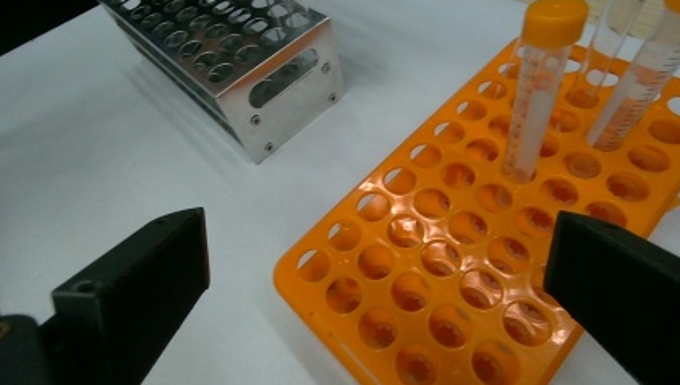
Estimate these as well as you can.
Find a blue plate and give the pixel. I can't tell, because I don't see any blue plate.
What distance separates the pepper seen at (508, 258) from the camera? I can't tell, because I don't see any pepper.
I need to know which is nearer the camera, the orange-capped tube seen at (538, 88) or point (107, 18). The closer one is the orange-capped tube seen at (538, 88).
